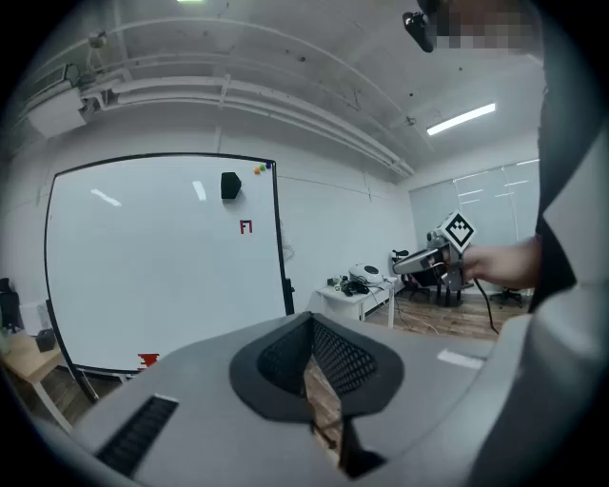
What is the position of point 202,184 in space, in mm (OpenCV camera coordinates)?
(-418, -236, 479)

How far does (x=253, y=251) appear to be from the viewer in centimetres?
57.8

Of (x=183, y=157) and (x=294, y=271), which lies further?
(x=294, y=271)

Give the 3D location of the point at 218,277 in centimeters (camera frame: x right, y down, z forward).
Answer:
(-33.9, 13.3, 49.4)

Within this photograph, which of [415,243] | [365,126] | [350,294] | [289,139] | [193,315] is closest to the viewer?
[193,315]

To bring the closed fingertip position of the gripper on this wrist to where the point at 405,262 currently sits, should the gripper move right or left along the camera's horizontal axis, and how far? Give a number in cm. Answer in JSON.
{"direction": "right", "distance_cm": 20.5}

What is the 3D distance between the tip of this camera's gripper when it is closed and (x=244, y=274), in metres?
0.516

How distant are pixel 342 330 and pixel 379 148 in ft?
8.847

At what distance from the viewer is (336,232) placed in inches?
78.99

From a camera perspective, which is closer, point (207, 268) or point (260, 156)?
point (207, 268)

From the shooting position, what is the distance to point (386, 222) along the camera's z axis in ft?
8.904

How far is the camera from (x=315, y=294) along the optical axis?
174.9 cm

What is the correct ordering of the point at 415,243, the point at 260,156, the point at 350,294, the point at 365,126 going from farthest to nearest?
the point at 415,243
the point at 365,126
the point at 260,156
the point at 350,294

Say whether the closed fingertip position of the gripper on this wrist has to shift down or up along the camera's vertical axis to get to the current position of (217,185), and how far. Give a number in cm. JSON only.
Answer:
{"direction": "up", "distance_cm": 28.7}

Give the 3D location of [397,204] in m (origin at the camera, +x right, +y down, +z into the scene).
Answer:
(2.173, -0.908, 3.054)

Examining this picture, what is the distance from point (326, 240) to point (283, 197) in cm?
79.2

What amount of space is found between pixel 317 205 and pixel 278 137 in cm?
110.7

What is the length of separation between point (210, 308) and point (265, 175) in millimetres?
620

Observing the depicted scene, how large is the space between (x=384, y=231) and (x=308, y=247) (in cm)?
179.0

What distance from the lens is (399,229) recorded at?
9.696 ft

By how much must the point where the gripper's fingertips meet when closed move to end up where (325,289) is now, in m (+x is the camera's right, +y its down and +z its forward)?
(0.232, 0.529, 1.609)

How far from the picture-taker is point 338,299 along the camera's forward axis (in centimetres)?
141.4

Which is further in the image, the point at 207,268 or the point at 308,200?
the point at 308,200

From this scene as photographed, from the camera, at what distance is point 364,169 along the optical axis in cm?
255.2

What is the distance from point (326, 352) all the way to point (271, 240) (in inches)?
22.53

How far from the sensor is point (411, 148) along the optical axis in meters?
2.600

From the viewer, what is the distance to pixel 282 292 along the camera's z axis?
627 mm
